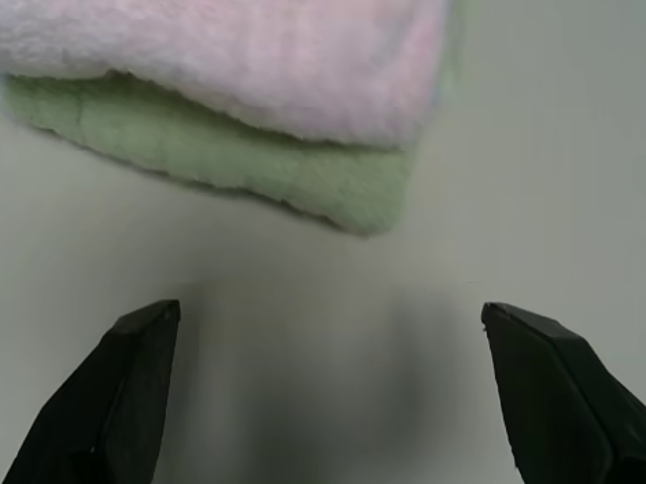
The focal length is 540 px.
i need the depth for the point at (565,311)
In cm, please. Round it. Answer in a sentence. Answer: From the lens, the point at (565,311) is about 19 cm away.
In this picture, how far from the camera is the point at (45,303) (cm)? Round it. Answer in a sentence. Answer: In camera coordinates, the point at (45,303) has a depth of 16 cm.
How far is it from the point at (228,65) over to the point at (565,292) (cm)? Round it. Answer in a sentence. Answer: A string stretched from the point at (228,65) to the point at (565,292) would measure 14 cm.
I need the actual distance from the point at (181,132) to the point at (464,259), not the on-screen one. In cm, please. Round it. Answer in a sentence. Answer: The estimated distance from the point at (464,259) to the point at (181,132) is 10 cm.
